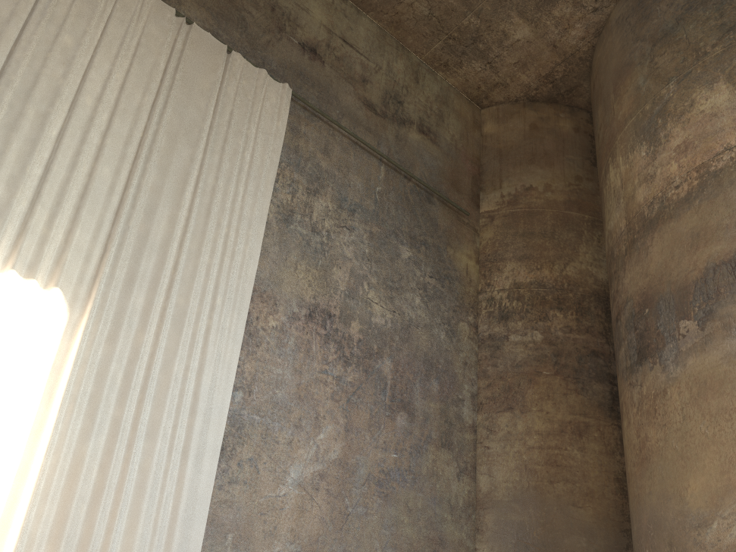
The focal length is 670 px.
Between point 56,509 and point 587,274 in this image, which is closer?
point 56,509

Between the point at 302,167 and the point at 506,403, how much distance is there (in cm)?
440

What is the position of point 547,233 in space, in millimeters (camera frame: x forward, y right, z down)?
(11188, 2964, -690)

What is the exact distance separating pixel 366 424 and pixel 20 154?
472cm

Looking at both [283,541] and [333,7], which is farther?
[333,7]

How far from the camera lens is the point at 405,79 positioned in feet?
39.0

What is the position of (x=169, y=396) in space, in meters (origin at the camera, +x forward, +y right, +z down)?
(6.43, -1.95, 1.18)

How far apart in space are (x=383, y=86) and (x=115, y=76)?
482cm

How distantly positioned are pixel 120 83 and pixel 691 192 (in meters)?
6.70

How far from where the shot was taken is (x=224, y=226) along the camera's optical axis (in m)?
7.82

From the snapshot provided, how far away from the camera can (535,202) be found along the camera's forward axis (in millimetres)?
11577

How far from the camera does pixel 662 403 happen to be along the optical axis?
24.3 ft

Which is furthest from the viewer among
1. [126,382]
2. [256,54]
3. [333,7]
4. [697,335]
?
[333,7]

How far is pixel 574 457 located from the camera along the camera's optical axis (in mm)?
8951

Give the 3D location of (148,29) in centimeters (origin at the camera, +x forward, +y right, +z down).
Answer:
(826, -257, -285)

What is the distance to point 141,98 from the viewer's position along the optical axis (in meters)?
7.79

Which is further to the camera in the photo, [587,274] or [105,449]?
[587,274]

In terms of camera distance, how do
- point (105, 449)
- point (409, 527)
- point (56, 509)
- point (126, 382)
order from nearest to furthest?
point (56, 509)
point (105, 449)
point (126, 382)
point (409, 527)

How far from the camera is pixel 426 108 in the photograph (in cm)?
1194

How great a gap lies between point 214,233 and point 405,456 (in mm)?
3629

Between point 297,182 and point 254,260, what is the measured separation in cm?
166

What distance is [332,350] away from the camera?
8.29m

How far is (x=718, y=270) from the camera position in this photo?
24.1 feet
